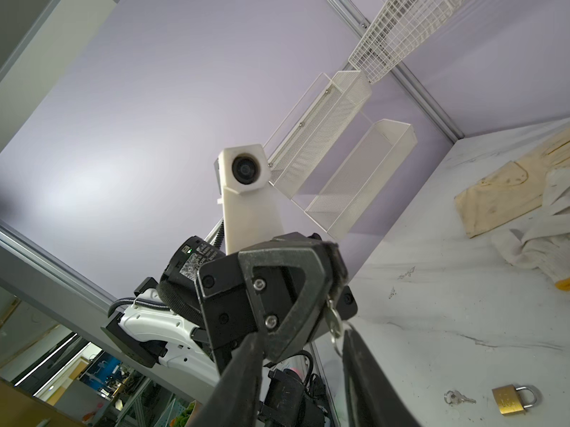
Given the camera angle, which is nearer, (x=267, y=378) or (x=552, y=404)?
(x=552, y=404)

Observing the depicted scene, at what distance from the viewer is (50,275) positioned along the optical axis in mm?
678

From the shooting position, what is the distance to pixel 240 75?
0.664 m

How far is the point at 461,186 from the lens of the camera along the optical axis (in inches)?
22.01

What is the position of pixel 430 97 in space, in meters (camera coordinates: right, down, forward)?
(0.446, -0.331, 0.693)

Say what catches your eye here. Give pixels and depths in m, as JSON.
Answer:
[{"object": "small silver ringed key", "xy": [333, 317], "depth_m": 0.106}]

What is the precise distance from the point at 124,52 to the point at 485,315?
37.15 inches

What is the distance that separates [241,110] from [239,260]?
1.988ft

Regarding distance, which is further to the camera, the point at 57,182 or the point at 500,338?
the point at 57,182

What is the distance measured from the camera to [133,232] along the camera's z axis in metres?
0.700

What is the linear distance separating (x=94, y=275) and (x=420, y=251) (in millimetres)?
866

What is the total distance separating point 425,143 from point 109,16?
93.8cm

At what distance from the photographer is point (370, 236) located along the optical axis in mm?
750

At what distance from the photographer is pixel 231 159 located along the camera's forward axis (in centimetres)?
17.4

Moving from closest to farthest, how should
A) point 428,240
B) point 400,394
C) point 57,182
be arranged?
point 400,394
point 428,240
point 57,182

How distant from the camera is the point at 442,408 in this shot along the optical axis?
1.077 ft

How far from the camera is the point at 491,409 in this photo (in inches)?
11.20

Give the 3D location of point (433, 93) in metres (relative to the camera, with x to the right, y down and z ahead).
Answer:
(0.446, -0.338, 0.682)
